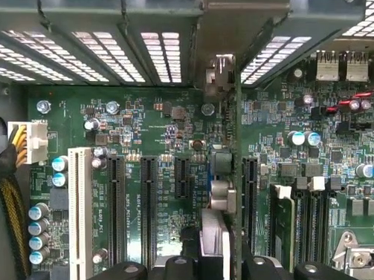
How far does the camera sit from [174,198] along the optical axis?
183 millimetres

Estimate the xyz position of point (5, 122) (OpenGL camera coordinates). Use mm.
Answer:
(-105, 10, -172)

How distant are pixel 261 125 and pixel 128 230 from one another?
10.6cm

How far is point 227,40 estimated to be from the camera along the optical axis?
96 mm

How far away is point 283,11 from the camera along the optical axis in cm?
7.5

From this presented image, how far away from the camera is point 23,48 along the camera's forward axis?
10.6cm

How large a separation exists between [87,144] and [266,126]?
11.1cm

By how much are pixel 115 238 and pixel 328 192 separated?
133 millimetres

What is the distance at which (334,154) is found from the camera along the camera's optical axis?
0.597 feet

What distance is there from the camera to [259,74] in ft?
0.473

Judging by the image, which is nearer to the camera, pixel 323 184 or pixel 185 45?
pixel 185 45

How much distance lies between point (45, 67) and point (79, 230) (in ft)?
0.307

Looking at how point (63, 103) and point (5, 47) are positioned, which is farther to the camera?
point (63, 103)

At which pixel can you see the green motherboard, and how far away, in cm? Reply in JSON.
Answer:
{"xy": [161, 127], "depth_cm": 18.2}

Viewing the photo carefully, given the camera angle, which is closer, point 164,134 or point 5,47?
point 5,47

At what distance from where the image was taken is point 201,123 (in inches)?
7.19

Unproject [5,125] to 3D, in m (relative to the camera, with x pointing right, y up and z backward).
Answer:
(-0.106, 0.009, -0.174)

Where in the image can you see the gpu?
(216, 190)

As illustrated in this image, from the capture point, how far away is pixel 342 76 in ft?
0.551
